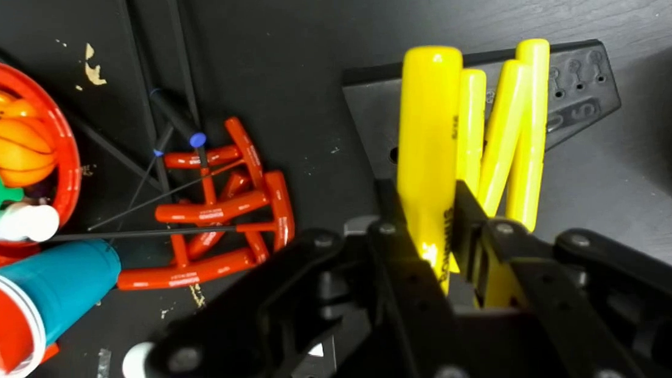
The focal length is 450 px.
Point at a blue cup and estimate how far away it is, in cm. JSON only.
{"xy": [64, 276], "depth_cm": 39.7}
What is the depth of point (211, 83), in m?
0.407
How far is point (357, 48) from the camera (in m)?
0.374
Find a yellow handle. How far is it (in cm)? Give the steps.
Pixel: (432, 62)
Edges: (398, 166), (455, 170)
Size in the image = √((455 - 398)² + (170 - 166)²) = 57 px
Real size ≈ 1.9 cm
Depth = focal length × real size / size in the image = 450 × 1.9 / 57 = 15.0 cm
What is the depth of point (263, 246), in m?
0.416
